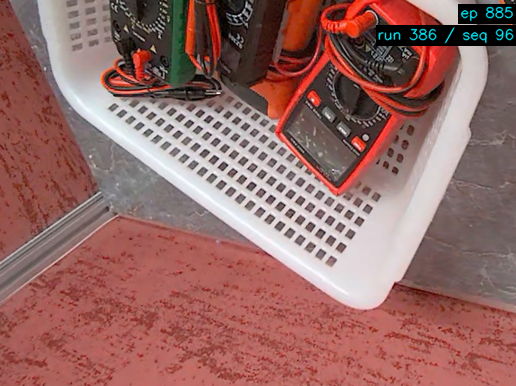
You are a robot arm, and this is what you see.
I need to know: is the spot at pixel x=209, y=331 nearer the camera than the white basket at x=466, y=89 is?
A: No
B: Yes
A
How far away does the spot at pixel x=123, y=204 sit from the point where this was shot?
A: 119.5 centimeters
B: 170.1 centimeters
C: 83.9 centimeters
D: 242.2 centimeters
C
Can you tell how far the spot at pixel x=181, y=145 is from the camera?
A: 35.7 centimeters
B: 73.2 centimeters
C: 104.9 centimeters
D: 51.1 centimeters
D
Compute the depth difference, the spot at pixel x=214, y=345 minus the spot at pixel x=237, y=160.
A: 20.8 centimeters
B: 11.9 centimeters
B
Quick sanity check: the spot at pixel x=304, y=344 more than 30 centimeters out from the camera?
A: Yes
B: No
A
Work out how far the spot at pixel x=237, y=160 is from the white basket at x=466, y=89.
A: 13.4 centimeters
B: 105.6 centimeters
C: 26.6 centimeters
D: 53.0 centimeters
C
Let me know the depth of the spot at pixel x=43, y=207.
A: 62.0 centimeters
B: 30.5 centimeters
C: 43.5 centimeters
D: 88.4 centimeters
D
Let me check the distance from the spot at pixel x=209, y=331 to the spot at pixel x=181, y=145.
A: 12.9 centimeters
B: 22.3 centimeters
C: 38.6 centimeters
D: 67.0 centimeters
B
